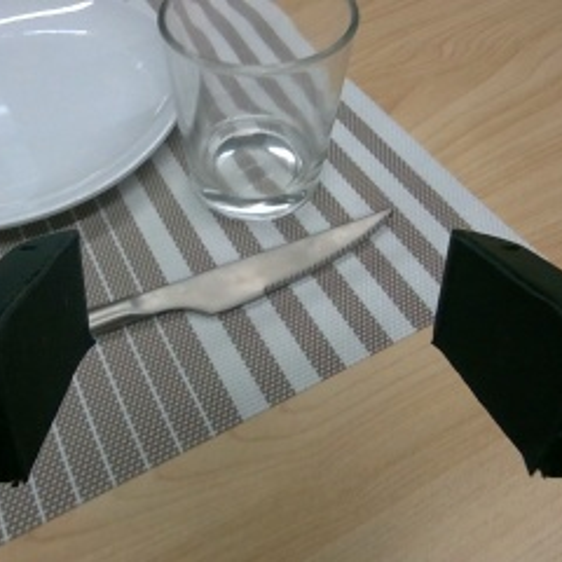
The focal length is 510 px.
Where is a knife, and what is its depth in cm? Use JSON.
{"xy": [242, 279], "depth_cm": 21.8}
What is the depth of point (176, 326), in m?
0.211
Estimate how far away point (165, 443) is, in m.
0.185
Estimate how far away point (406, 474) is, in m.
0.178
